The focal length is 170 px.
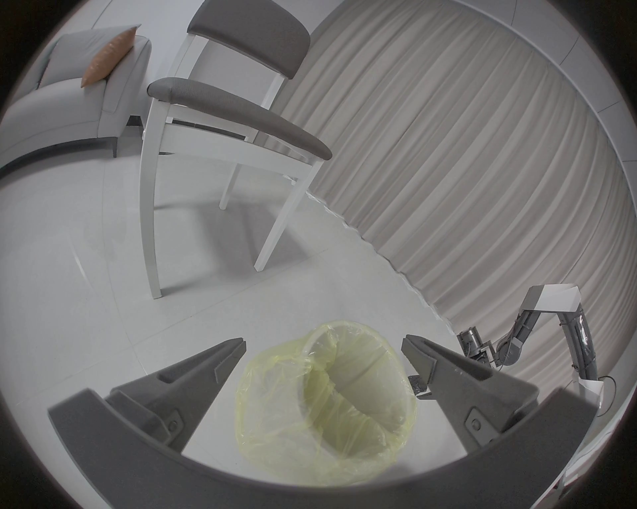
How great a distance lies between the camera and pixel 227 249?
1.889 feet

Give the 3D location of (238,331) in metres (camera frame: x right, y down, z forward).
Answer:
(-0.210, 0.198, 0.404)

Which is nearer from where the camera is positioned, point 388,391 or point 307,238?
point 388,391

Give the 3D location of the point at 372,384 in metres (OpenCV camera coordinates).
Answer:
(0.108, 0.257, 0.285)

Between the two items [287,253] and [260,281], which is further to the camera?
[287,253]

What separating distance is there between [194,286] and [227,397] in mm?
299

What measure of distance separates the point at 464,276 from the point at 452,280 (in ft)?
0.315

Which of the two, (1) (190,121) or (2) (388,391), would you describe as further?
(1) (190,121)

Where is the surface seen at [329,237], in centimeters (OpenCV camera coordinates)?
(7.4, -11.9, 111.9)

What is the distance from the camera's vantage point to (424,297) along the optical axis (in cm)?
129.1

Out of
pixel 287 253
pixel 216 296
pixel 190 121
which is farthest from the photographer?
pixel 190 121

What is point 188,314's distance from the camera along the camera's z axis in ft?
1.163

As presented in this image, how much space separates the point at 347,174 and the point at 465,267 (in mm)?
1221

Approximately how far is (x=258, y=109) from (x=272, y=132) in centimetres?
4.2

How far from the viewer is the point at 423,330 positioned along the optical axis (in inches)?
36.53

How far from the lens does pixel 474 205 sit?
97.4 cm

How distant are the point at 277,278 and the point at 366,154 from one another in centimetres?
122.6

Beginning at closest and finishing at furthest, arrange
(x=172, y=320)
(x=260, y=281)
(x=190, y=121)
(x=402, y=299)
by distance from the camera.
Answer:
(x=172, y=320), (x=260, y=281), (x=402, y=299), (x=190, y=121)

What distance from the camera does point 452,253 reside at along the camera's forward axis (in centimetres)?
109.4

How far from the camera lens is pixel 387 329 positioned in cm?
74.8

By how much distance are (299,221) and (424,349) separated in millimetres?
1026

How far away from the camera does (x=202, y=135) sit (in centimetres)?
17.9

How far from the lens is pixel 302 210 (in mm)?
1188
